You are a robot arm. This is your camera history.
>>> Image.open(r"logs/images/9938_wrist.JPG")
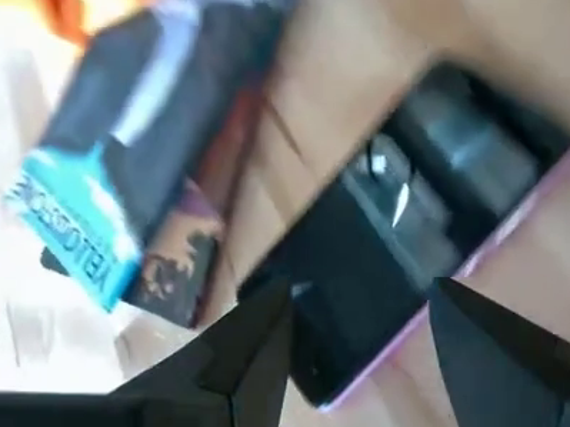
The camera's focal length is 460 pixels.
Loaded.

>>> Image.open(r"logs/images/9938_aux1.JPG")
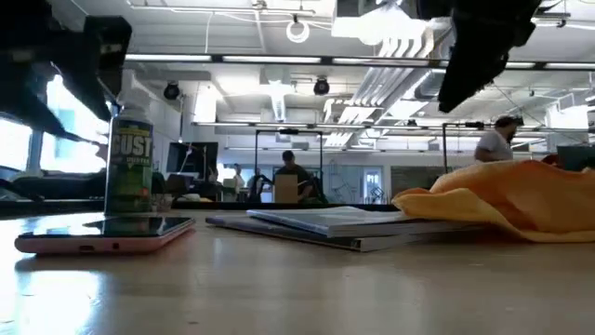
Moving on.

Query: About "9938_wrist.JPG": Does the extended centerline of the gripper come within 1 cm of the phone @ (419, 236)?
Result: Nope
